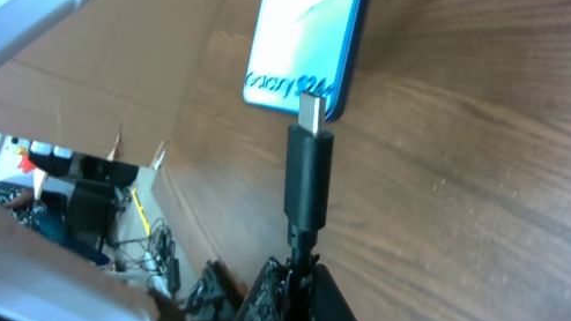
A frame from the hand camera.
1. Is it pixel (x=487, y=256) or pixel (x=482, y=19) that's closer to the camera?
pixel (x=487, y=256)
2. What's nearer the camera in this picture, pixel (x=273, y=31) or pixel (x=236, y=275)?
pixel (x=273, y=31)
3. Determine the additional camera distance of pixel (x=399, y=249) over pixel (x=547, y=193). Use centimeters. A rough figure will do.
9
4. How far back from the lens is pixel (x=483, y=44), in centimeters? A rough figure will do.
35
